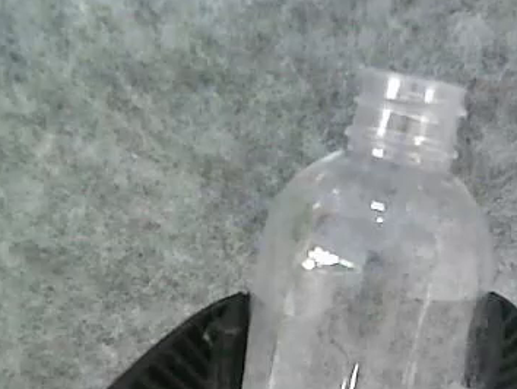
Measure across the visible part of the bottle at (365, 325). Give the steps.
True span ≈ 4.6 cm
Endpoints: (253, 306), (468, 344)
Span in pixels = √((468 - 253)² + (344 - 306)²) = 218 px
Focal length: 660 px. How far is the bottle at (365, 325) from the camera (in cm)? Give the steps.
Depth = focal length × true span / span in pixels = 660 × 4.6 / 218 = 13.9 cm
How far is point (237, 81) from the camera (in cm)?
13.1
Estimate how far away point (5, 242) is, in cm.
13.2
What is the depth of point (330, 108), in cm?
13.5
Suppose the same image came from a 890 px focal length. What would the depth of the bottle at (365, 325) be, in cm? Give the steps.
Depth = focal length × true span / span in pixels = 890 × 4.6 / 218 = 18.8 cm
